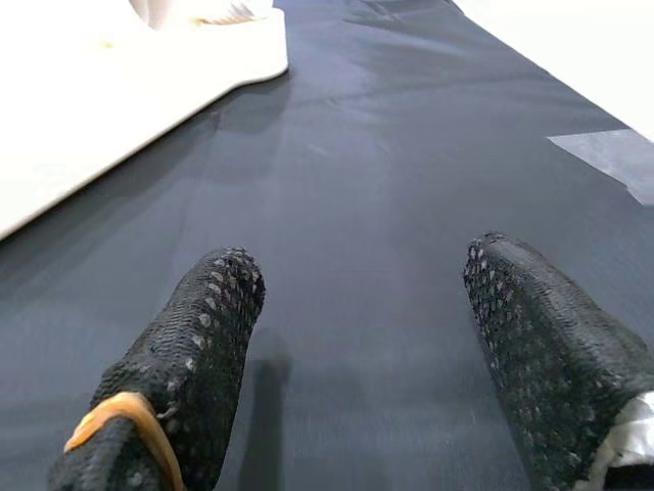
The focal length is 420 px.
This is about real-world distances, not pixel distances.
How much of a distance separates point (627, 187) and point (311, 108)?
0.195 metres

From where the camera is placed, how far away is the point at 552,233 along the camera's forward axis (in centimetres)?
17.3

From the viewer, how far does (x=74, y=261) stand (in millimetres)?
183

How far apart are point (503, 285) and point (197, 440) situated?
6.1 cm

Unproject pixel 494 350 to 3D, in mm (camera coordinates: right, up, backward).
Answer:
(38, -25, -93)

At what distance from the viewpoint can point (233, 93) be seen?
0.320 m

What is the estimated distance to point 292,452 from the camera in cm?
11.0

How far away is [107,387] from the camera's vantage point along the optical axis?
2.29 inches

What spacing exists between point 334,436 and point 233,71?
0.273 metres

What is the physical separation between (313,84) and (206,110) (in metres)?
0.087

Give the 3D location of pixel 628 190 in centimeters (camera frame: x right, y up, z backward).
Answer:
(14.3, 2.4, -19.5)

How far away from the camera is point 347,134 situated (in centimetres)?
26.0

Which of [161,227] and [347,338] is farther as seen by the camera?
[161,227]

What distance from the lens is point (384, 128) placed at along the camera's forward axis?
0.264 metres

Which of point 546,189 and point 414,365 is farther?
point 546,189

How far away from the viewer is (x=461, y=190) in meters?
0.204

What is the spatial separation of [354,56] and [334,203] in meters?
0.230

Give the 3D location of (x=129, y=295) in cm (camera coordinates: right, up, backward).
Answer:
(-7.9, -2.2, -16.5)

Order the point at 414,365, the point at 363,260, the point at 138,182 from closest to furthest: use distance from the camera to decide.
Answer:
the point at 414,365, the point at 363,260, the point at 138,182

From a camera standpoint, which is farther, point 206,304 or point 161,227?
point 161,227

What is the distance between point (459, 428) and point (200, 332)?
0.255ft

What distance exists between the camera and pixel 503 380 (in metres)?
0.087

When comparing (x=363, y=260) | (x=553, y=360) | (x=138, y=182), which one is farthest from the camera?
(x=138, y=182)
